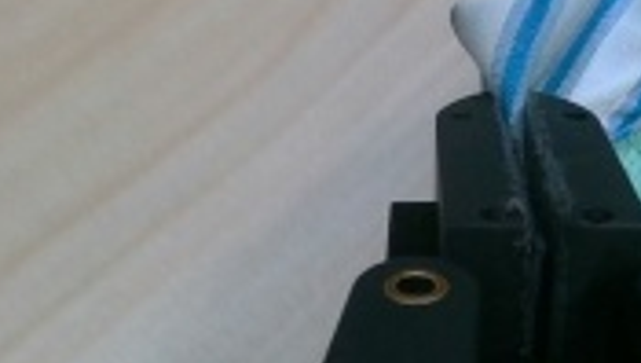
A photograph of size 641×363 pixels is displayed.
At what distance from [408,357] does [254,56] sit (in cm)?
14.8

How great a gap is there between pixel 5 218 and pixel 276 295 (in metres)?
0.062

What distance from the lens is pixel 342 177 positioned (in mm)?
185

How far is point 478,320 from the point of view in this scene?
68 millimetres

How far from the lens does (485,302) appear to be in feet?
0.258

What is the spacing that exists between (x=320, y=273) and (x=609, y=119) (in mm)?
80

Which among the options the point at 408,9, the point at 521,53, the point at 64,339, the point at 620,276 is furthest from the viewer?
the point at 408,9

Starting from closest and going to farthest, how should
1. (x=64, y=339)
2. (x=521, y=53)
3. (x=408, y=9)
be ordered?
(x=521, y=53), (x=64, y=339), (x=408, y=9)

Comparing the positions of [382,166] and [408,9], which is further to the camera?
[408,9]

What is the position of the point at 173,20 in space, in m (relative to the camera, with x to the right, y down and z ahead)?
(-0.037, -0.042, 0.210)

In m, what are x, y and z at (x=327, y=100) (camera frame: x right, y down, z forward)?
(0.002, -0.020, 0.196)

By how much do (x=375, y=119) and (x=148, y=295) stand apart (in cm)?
6.4

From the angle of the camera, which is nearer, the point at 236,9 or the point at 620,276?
the point at 620,276

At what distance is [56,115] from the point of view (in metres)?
0.198

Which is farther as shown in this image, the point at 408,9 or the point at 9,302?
the point at 408,9

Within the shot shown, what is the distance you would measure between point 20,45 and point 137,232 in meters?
0.063

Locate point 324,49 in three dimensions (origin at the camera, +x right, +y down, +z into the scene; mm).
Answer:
(1, -34, 203)

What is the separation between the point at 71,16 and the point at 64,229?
6.0 centimetres

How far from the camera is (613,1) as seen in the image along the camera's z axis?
106 mm

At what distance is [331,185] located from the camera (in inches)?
7.27

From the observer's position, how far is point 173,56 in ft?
0.671

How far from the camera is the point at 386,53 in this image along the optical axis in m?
0.201

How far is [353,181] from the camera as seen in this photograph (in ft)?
0.605
